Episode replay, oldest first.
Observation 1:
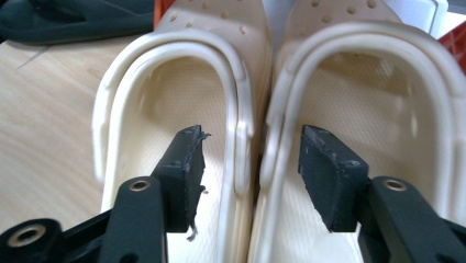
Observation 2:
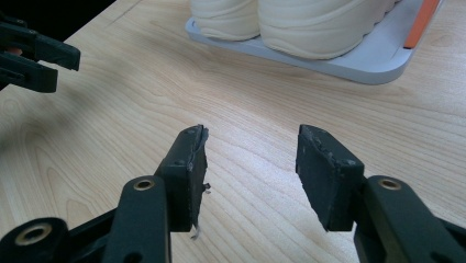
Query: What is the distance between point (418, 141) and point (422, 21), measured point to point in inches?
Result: approx. 3.4 inches
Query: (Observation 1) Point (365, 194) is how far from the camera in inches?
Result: approx. 2.7 inches
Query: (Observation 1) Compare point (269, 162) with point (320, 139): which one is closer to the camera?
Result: point (320, 139)
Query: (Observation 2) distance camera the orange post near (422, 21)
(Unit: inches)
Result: approx. 6.5 inches
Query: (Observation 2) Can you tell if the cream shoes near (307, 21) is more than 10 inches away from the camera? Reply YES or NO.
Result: NO
